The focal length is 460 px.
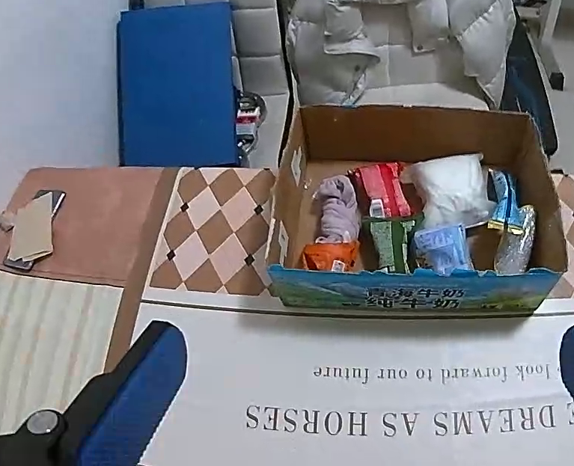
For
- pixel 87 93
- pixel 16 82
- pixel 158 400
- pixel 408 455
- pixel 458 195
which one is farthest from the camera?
pixel 87 93

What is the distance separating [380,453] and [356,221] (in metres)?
0.28

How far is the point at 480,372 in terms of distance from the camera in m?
0.48

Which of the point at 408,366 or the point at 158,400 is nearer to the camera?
the point at 158,400

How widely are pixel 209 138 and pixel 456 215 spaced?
66.2 cm

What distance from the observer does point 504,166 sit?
0.60 meters

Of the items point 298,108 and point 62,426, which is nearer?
point 62,426

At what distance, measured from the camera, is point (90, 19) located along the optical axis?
34.19 inches

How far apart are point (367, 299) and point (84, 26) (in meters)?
0.81

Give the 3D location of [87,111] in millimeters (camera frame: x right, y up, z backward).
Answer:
(-449, 253, -930)

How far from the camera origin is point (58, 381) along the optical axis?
541mm

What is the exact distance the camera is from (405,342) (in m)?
0.51

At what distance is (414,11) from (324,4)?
0.22 m

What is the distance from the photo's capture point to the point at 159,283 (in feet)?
1.97

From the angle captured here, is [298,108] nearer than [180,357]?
No

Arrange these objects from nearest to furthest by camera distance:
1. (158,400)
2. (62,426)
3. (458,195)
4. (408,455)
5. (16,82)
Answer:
(62,426)
(158,400)
(408,455)
(458,195)
(16,82)

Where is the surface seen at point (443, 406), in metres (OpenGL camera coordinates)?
(0.164, -0.196, -0.464)

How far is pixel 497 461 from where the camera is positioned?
419 millimetres

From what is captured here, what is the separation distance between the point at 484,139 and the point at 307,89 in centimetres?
65.6

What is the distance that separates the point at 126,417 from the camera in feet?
0.30

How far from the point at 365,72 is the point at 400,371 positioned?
804 mm

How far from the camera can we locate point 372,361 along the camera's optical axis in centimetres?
50.8

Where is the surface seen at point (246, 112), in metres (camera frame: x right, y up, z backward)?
(-0.106, 0.298, -1.129)
